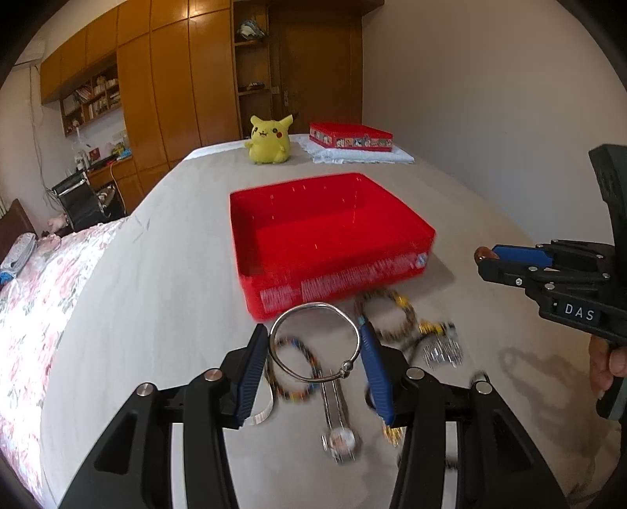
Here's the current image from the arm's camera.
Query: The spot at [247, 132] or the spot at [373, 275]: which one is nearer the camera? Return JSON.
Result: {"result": "spot at [373, 275]"}
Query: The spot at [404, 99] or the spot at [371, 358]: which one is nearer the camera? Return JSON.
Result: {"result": "spot at [371, 358]"}
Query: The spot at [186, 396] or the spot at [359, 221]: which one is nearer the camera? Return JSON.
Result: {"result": "spot at [186, 396]"}
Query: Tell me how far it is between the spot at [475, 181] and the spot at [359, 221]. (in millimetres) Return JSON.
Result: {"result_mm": 1123}
